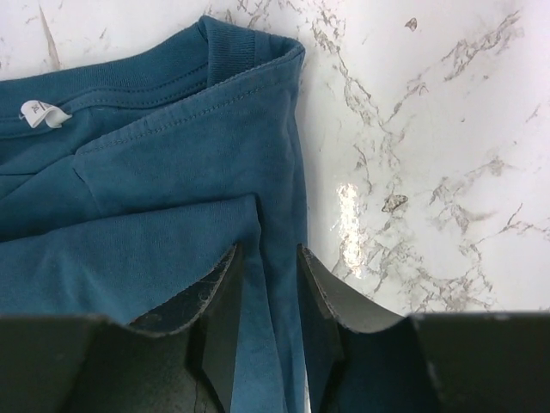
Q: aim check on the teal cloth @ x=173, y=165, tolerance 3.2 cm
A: no
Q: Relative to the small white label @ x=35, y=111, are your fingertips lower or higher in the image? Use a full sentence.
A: In the image, the fingertips appear lower than the small white label @ x=35, y=111.
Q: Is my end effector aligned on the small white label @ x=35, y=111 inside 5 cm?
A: no
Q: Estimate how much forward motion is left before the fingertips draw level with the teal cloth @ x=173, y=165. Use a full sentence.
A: The fingertips would come level with the teal cloth @ x=173, y=165 after a forward move of 2.8 cm.
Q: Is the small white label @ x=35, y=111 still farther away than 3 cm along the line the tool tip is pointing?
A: yes
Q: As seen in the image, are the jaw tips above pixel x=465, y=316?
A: Yes.
